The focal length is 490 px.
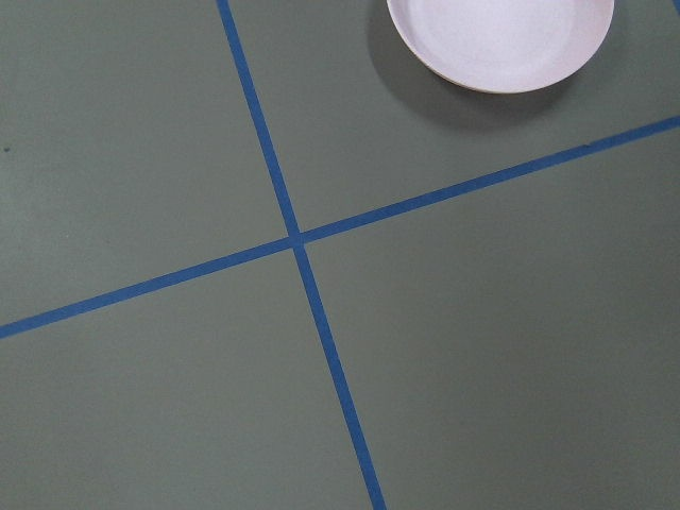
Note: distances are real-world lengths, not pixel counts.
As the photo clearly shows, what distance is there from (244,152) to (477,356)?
0.265m

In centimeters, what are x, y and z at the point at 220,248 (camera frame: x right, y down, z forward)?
(-10.2, -0.8, 42.1)

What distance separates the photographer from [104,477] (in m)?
0.396

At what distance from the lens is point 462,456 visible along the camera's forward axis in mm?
401

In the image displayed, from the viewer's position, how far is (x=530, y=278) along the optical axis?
0.420 meters

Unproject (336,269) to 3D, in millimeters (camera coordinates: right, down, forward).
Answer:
(-3, 10, 420)

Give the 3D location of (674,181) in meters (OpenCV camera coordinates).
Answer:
(0.293, -0.067, 0.431)

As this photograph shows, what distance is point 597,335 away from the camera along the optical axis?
41.4 centimetres

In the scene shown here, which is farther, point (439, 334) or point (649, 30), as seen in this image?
point (649, 30)

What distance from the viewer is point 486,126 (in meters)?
0.437

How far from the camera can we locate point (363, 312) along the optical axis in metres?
0.415

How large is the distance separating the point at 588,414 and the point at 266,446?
0.265 m

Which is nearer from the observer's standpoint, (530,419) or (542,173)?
(530,419)

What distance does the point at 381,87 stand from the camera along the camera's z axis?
441 millimetres

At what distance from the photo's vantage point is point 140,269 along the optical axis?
1.373ft

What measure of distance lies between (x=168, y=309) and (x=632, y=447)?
400 millimetres

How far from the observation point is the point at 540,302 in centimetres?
41.7

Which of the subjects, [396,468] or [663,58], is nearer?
[396,468]

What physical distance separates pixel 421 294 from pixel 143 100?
0.977ft

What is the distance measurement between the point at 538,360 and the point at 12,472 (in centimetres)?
43.9

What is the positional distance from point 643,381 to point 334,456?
0.865 ft
